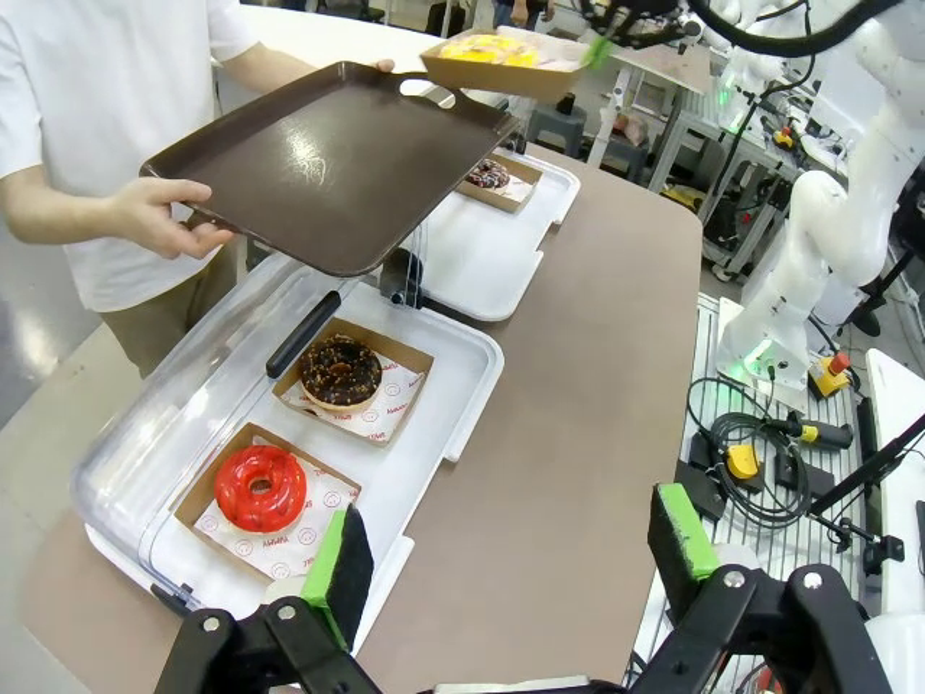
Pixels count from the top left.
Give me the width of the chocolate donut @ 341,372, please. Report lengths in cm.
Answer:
9
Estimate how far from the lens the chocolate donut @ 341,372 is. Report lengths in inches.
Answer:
23
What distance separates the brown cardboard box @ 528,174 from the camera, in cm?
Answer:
94
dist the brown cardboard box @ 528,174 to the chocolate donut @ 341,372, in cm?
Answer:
57
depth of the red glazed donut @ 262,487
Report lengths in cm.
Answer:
48
